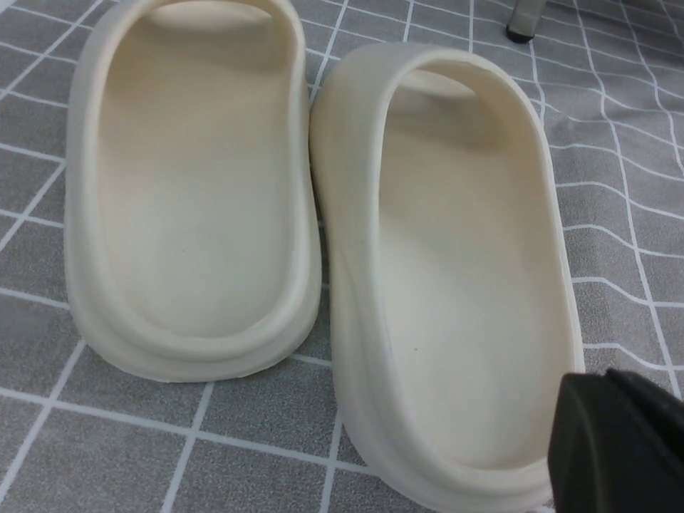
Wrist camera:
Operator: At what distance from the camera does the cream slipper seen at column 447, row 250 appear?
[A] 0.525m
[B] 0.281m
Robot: [B]
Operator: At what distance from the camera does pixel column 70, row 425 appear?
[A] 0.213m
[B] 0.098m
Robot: [A]
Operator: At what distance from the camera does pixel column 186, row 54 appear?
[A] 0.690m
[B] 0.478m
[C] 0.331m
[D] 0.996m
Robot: [C]
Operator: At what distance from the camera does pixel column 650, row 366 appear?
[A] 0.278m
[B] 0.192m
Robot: [A]
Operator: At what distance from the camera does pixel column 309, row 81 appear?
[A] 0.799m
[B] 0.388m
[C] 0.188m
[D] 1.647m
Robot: [B]
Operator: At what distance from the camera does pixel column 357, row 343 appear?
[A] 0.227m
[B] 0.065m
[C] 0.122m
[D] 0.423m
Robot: [A]
